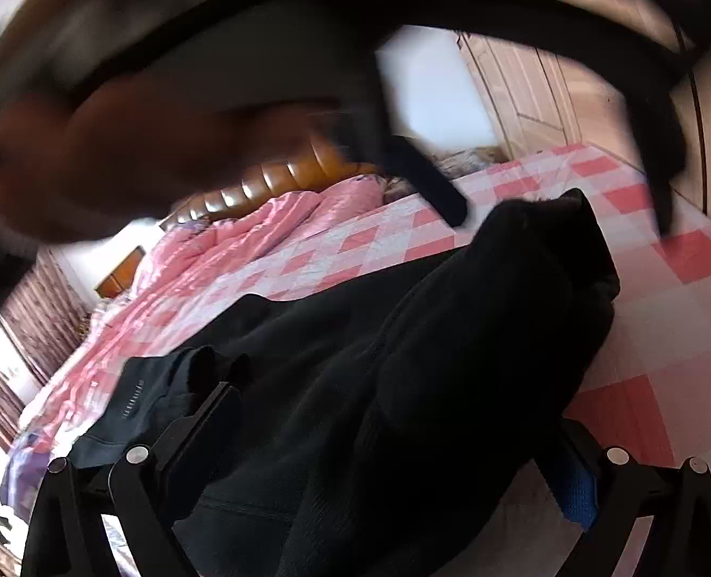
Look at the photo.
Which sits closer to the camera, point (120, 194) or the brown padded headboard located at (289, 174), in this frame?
Pretty sure it's point (120, 194).
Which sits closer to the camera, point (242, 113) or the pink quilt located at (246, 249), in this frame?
Pretty sure it's point (242, 113).
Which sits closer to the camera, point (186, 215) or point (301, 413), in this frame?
Pretty sure it's point (301, 413).
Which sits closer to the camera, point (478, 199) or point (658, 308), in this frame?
Pretty sure it's point (658, 308).
